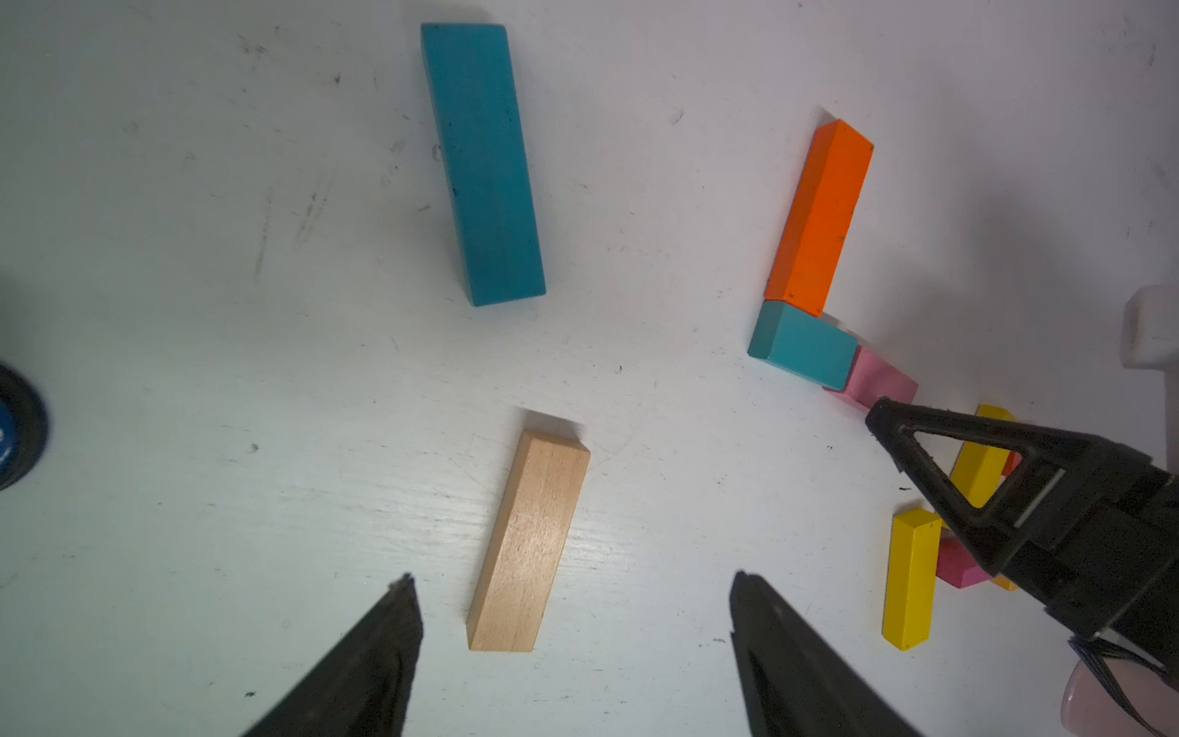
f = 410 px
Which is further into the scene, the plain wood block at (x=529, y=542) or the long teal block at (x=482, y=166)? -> the plain wood block
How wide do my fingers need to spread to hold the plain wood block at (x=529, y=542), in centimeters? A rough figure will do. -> 3 cm
